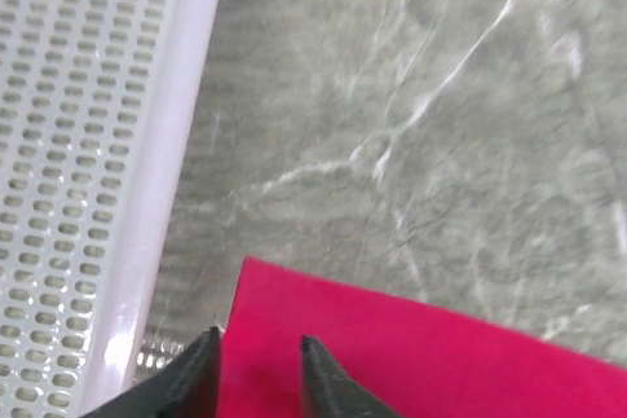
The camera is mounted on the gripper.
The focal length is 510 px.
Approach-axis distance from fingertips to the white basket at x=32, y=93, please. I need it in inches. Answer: 6.8 in
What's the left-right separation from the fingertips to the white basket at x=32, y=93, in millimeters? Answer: 132 mm to the left
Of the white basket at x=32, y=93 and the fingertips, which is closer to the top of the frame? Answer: the white basket at x=32, y=93
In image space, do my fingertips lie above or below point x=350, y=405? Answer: above
